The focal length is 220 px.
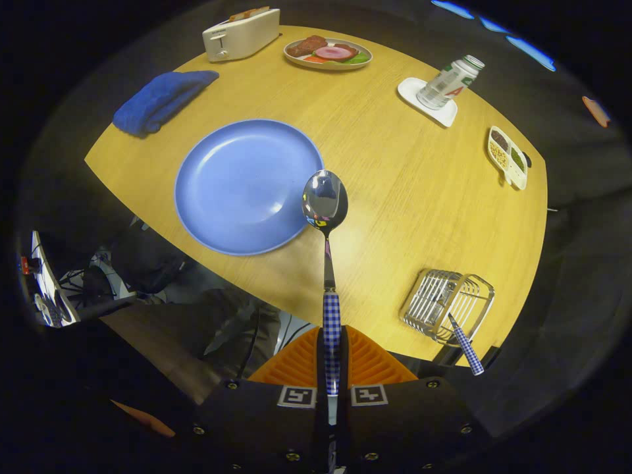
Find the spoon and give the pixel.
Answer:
[325, 201]

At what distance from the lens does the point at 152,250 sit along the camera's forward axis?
456mm

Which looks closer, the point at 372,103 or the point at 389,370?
the point at 389,370

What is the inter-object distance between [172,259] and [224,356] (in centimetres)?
33.5

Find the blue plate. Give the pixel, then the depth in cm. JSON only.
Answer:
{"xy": [243, 184], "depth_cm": 27.9}

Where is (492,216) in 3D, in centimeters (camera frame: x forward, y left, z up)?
(31.6, -34.2, 5.0)

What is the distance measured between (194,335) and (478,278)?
571 millimetres

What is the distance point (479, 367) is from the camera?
0.15 meters

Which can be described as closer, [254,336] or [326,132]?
[326,132]

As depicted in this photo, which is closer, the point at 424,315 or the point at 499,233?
the point at 424,315

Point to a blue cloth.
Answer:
(162, 99)

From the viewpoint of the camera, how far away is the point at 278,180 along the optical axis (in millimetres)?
282

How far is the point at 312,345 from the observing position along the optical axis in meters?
0.11

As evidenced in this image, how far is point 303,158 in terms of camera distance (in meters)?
0.28

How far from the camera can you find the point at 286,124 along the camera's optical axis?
263 mm

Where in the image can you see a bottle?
(448, 82)

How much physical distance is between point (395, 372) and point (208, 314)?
2.043 feet

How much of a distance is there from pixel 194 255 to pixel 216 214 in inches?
2.95

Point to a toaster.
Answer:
(241, 33)

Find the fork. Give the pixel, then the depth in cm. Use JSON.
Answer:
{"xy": [464, 343], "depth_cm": 19.2}

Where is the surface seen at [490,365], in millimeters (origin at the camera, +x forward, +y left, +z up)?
(281, -396, -341)

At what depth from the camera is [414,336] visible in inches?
11.34

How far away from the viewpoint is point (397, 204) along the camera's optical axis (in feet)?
0.99
